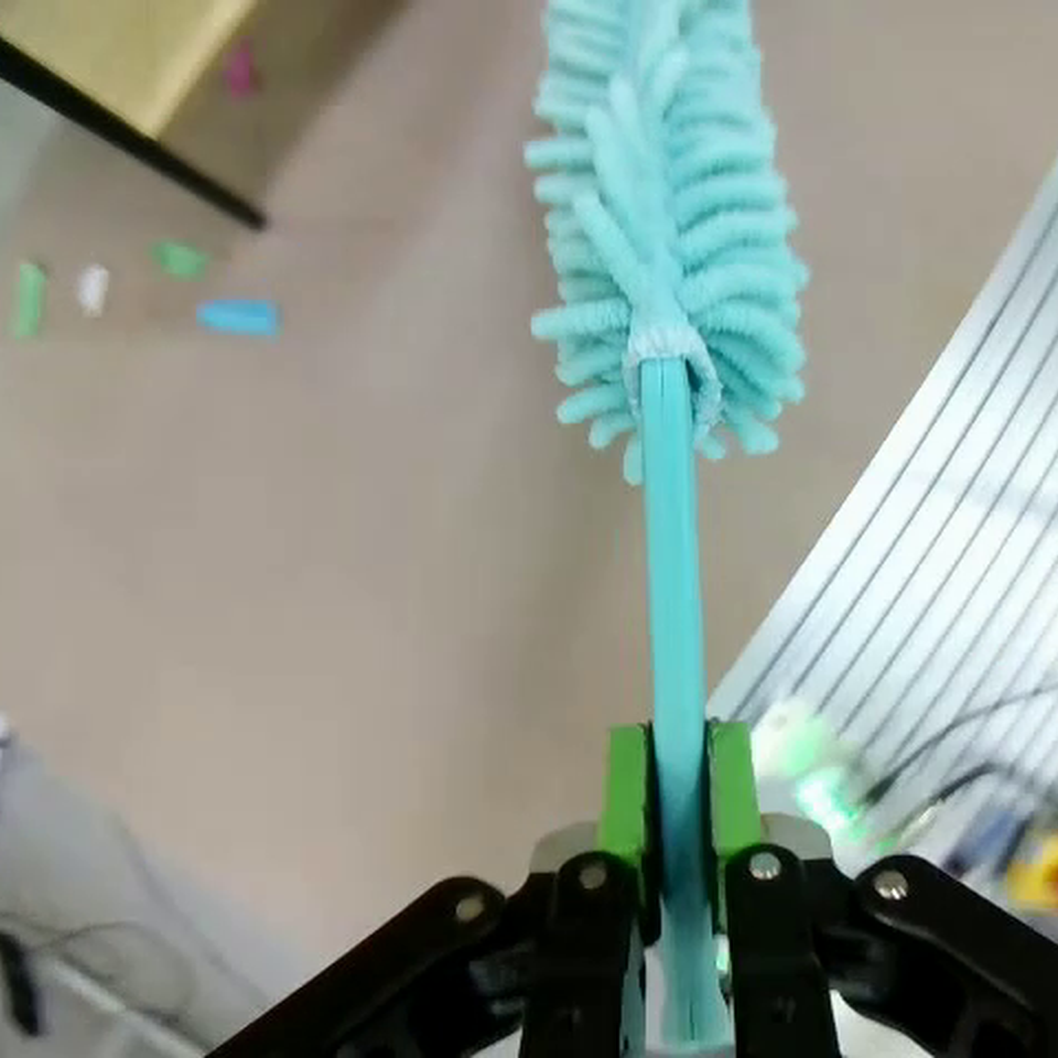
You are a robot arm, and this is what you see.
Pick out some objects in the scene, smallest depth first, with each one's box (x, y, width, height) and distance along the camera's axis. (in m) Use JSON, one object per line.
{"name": "green plastic piece", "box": [597, 725, 51, 159], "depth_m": 0.116}
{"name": "green plastic piece", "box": [708, 721, 57, 203], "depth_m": 0.118}
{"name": "pink plastic object", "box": [225, 42, 35, 55], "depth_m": 0.413}
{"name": "green plastic piece", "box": [11, 260, 35, 79], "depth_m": 0.420}
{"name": "white plastic piece", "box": [77, 264, 33, 53], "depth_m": 0.424}
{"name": "green plastic piece", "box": [154, 240, 55, 40], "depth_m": 0.429}
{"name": "blue plastic piece", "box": [196, 300, 84, 37], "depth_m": 0.437}
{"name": "blue plastic piece", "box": [943, 807, 86, 70], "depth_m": 0.683}

